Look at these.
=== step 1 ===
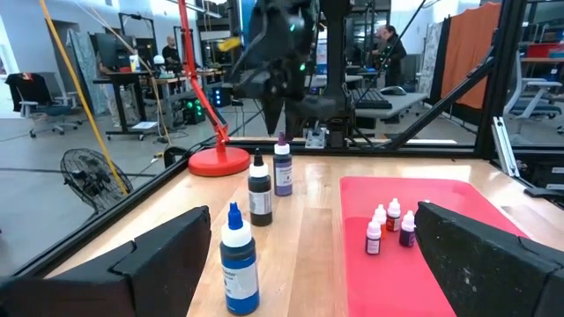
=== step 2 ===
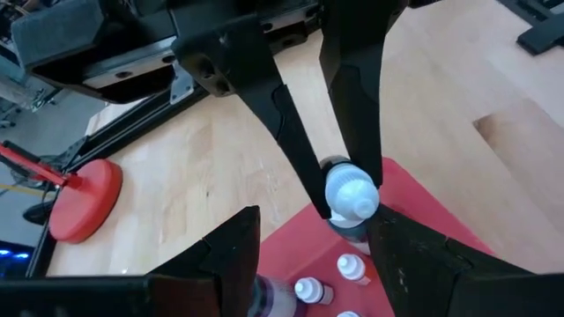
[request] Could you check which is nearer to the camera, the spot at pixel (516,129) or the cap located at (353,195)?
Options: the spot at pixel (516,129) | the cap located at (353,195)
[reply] the cap located at (353,195)
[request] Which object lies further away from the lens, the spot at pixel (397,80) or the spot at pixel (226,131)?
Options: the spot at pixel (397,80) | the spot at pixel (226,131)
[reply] the spot at pixel (226,131)
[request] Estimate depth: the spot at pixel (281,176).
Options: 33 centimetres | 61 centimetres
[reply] 33 centimetres
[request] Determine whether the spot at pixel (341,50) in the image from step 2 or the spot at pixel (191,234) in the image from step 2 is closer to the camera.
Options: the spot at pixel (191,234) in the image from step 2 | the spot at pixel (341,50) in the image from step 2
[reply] the spot at pixel (341,50) in the image from step 2
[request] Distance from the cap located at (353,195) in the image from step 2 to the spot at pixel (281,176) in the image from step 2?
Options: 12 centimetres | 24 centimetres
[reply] 24 centimetres
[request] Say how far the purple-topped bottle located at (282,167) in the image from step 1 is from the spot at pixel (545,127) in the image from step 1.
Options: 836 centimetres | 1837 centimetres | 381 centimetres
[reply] 381 centimetres
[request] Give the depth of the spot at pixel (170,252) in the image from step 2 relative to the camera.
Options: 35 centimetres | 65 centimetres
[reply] 35 centimetres
